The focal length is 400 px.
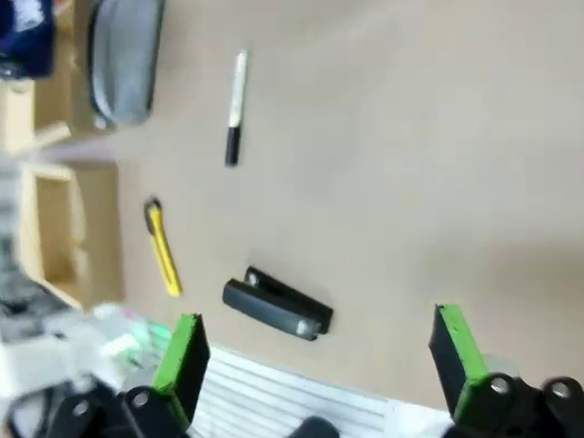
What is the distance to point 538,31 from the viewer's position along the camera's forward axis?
0.266 m

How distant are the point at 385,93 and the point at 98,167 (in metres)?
0.470

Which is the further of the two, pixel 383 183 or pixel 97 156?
pixel 97 156

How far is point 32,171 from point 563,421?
0.823 metres

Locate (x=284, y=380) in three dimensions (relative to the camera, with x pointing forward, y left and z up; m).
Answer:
(0.670, 0.014, -0.283)

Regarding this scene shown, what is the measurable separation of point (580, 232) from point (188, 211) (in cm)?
45.7

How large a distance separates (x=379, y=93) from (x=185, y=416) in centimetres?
32.8

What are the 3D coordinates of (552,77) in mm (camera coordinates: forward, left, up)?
(267, -212, 115)

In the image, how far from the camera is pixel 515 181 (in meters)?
0.300

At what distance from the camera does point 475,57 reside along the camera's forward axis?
30.3cm

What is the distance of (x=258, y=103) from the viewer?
44.3 centimetres

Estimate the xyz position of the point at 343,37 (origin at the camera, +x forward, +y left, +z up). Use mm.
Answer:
(372, -51, 180)

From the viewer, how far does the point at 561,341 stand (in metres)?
0.289

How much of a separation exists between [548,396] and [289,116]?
378mm

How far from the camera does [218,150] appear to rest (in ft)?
1.595

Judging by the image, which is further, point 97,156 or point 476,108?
point 97,156

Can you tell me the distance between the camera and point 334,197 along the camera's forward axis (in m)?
0.403

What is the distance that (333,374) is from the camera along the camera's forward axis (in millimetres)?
432

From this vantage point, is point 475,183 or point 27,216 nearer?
point 475,183

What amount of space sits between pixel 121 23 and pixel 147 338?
0.684 metres

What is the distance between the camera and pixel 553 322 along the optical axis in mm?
293

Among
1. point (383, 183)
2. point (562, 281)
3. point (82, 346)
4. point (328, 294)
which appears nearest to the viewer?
point (562, 281)

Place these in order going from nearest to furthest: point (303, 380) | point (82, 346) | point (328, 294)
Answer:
point (328, 294)
point (303, 380)
point (82, 346)
